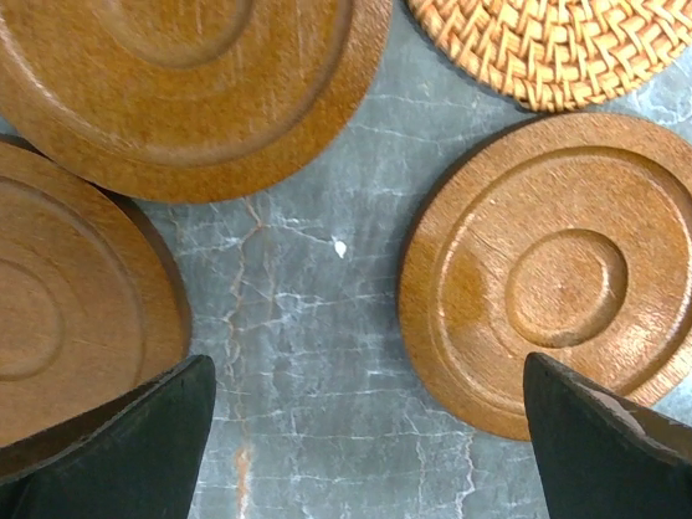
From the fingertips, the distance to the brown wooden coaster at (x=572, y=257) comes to 8 cm.
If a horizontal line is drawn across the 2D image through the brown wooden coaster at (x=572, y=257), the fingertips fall below it.
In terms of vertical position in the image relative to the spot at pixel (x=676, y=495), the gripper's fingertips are further up.
